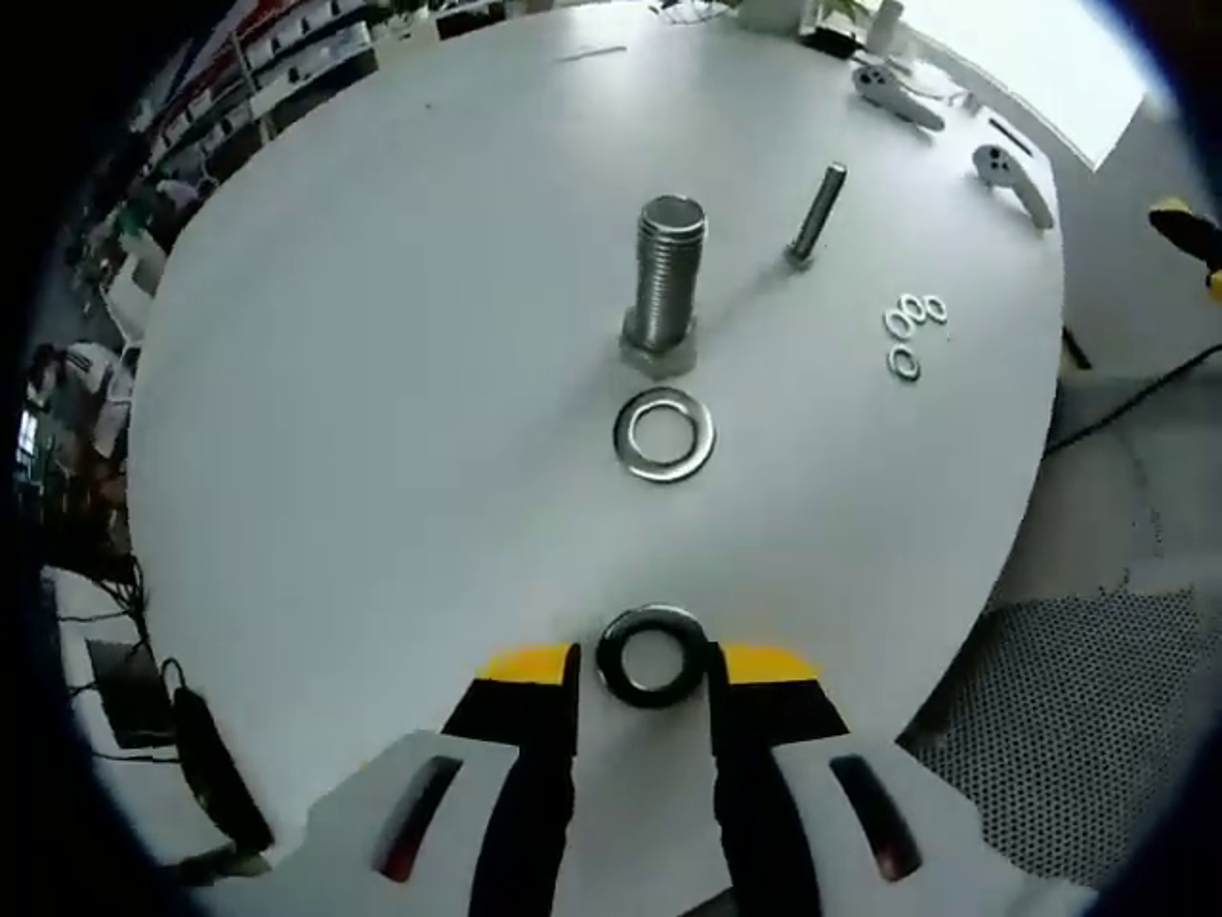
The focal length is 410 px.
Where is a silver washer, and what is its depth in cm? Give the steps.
Position in the image: (663, 472)
Edge pixels: (613, 435), (715, 435)
Span in the image = 715 - 613 = 102 px
Real span ≈ 3.7 cm
Distance = focal length * real span / span in the image = 410 * 3.7 / 102 = 14.9 cm
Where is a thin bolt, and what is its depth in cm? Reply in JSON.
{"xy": [799, 249], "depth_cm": 16.6}
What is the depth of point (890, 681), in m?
0.120
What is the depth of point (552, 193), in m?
0.190
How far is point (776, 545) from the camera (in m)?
0.136
